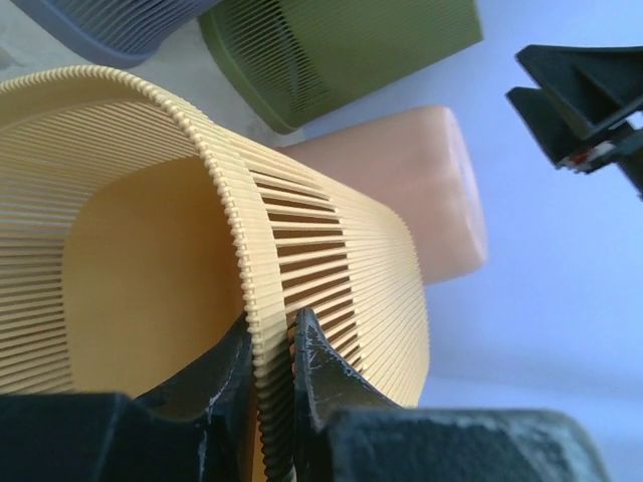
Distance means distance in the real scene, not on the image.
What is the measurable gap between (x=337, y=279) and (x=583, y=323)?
64.4cm

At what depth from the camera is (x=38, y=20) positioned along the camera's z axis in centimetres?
32.1

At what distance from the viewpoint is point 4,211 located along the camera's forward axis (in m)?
0.184

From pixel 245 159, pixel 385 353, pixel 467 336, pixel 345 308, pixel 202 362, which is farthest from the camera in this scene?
pixel 467 336

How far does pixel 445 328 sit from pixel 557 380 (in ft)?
0.605

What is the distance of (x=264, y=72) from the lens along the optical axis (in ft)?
1.848

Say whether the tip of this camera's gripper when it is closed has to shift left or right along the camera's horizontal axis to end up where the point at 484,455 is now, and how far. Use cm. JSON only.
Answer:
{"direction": "right", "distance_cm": 2.6}

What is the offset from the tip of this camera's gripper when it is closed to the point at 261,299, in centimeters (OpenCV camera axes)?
(-0.2, -1.0, -3.6)

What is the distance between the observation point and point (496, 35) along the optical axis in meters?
0.665

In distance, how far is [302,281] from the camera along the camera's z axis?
0.145 meters

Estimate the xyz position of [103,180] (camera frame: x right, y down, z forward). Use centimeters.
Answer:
(-10.9, -3.0, 21.0)

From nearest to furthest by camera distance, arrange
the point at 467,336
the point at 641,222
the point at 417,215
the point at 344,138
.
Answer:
1. the point at 417,215
2. the point at 344,138
3. the point at 641,222
4. the point at 467,336

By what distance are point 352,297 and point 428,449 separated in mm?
154

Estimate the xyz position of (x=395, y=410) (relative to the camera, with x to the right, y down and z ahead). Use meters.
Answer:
(0.006, 0.013, 0.033)

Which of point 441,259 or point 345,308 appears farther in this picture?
point 441,259

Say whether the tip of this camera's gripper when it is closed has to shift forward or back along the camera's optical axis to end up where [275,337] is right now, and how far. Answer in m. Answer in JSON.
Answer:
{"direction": "back", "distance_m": 0.035}

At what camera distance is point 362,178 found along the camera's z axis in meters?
0.472

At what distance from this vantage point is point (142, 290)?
228mm

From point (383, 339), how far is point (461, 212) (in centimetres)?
27.0

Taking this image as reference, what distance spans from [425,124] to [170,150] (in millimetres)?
334

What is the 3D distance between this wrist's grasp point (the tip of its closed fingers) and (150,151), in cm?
10.7

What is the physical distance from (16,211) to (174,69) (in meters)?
0.322

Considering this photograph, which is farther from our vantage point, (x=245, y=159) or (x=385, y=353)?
(x=385, y=353)

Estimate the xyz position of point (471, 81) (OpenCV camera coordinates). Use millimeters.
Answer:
(234, -249, 686)

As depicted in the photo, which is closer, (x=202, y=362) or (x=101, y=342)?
(x=202, y=362)

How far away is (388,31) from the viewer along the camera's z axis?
0.520m

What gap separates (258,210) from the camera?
124 mm
